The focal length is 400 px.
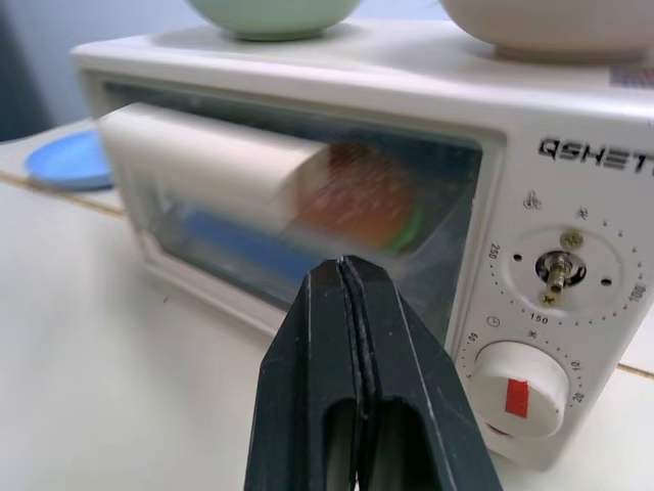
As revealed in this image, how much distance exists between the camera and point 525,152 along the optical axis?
12.4cm

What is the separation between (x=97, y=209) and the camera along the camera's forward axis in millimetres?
461

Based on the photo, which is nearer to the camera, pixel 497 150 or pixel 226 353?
pixel 497 150

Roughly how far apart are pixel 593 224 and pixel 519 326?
0.163ft

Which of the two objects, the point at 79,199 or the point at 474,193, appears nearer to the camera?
the point at 474,193

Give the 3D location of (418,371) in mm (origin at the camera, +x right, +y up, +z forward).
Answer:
(15, -20, 62)

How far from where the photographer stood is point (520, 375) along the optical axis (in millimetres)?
150

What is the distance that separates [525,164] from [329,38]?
0.15 meters

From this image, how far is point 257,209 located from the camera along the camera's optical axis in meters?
0.17

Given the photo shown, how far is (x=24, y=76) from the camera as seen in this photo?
0.90m

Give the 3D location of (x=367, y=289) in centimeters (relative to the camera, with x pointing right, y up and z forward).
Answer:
(0.8, -0.8, 7.4)

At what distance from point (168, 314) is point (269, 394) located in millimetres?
278

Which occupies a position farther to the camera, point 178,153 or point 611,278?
point 178,153

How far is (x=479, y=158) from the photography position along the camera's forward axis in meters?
0.14

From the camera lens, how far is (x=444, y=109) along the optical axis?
134 millimetres

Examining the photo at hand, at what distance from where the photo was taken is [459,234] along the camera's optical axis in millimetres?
163

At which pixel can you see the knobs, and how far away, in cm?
[518, 387], 15.1 cm

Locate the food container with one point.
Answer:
(357,199)

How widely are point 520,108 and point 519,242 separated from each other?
4.5 cm
